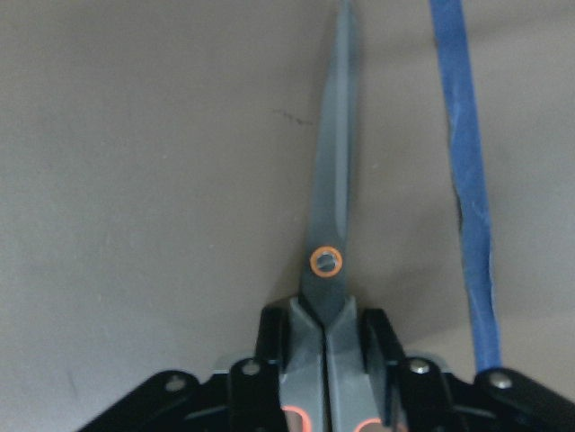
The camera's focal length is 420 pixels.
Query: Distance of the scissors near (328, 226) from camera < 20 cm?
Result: Yes.
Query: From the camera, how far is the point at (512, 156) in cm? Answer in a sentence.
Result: The point at (512, 156) has a depth from the camera of 15.2 cm.
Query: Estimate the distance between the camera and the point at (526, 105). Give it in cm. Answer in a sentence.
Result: Measured from the camera, the point at (526, 105) is 14.8 cm away.
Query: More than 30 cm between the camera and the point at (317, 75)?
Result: No.
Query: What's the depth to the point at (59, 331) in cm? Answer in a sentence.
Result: By my estimate, the point at (59, 331) is 16.0 cm from the camera.
